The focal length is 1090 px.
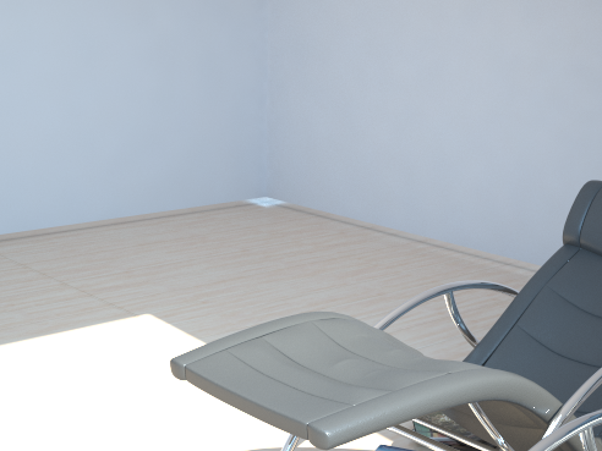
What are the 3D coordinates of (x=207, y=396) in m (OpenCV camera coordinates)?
(-0.37, 0.69, 4.46)

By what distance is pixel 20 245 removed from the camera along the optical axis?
273 inches

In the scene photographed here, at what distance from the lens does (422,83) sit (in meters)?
6.95

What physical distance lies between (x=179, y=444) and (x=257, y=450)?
0.95 ft

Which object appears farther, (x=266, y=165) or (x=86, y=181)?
(x=266, y=165)

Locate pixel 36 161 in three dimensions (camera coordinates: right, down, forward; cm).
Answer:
(-171, -42, 708)

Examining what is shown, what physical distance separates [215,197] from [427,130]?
6.10ft

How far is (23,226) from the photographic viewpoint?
7115mm

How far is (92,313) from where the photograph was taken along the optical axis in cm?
554

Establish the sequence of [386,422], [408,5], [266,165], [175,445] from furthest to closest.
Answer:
1. [266,165]
2. [408,5]
3. [175,445]
4. [386,422]

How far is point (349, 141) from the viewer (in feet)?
24.8

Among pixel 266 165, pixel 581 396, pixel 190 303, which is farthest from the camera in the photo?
pixel 266 165

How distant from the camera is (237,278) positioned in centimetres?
622

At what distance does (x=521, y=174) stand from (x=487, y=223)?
424mm

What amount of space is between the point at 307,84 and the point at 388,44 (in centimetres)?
89

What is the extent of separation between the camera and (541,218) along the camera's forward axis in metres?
6.36

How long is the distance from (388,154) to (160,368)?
298cm

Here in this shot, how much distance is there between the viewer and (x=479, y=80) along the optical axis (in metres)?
6.58

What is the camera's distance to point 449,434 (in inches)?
122

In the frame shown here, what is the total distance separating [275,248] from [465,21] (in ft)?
6.10

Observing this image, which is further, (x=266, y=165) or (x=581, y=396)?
(x=266, y=165)

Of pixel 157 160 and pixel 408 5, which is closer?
pixel 408 5

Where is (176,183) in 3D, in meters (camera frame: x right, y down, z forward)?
(-0.89, -0.30, 7.82)
